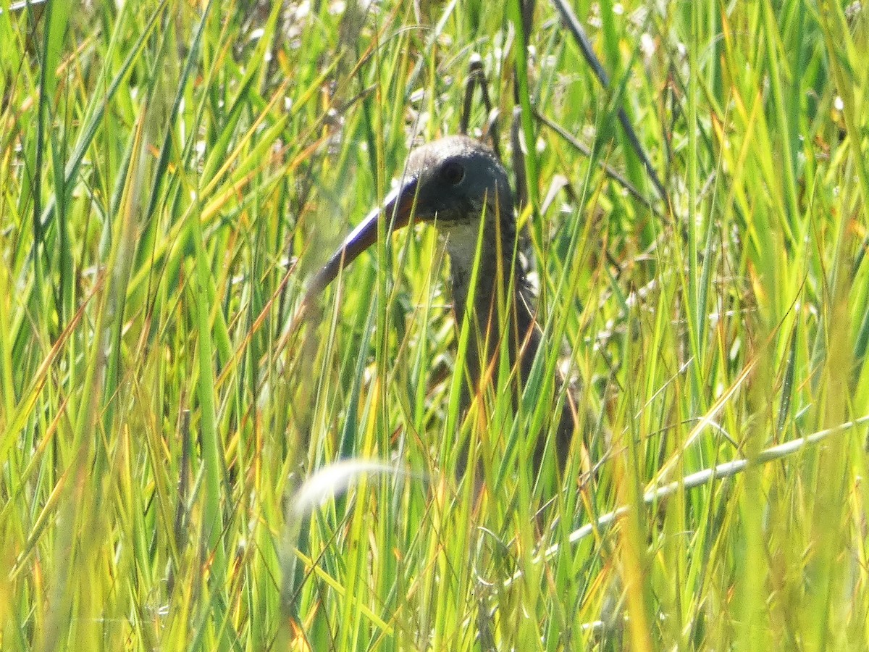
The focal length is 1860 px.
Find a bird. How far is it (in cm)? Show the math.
Pixel: (457, 216)
Opposite edges: (413, 148), (566, 459)
Size in pixels = √((566 − 413)² + (459 − 148)²) = 347 px
True size ≈ 12.5 cm
Distance from the camera = focal length × true size / size in pixels = 1860 × 12.5 / 347 = 67.0 cm
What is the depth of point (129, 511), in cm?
48.6
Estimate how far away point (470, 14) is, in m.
0.761
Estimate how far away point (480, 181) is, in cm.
67.1
